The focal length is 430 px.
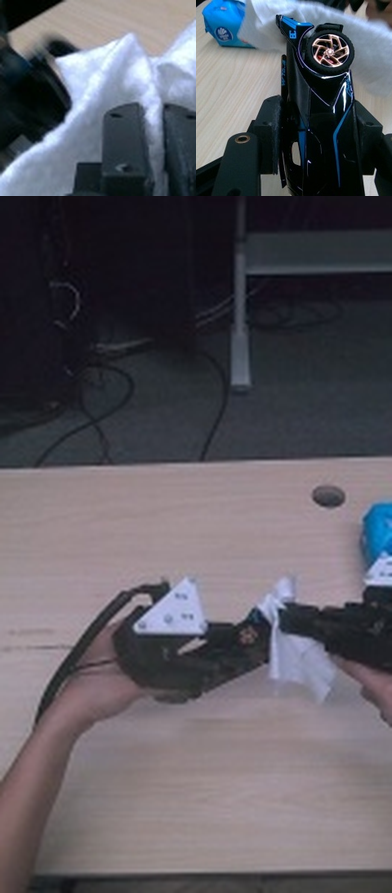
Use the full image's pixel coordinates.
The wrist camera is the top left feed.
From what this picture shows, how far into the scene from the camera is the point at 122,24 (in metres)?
0.457

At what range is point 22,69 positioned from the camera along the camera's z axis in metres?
0.162

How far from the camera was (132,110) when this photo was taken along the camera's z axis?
0.098m

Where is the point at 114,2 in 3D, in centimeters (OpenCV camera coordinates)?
(2.0, -11.3, 51.1)

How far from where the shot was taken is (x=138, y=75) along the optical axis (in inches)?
4.42

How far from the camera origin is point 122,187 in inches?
2.84

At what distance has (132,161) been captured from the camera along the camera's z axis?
7.6 cm

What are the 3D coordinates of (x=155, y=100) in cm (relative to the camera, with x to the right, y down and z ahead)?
(1.4, 0.1, 10.5)

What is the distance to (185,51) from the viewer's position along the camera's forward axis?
0.121 m

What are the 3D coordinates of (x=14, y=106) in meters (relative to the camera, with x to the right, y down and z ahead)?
(-0.031, 0.003, 0.158)

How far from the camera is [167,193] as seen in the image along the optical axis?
0.282 feet

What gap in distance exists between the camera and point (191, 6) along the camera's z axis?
0.437 metres
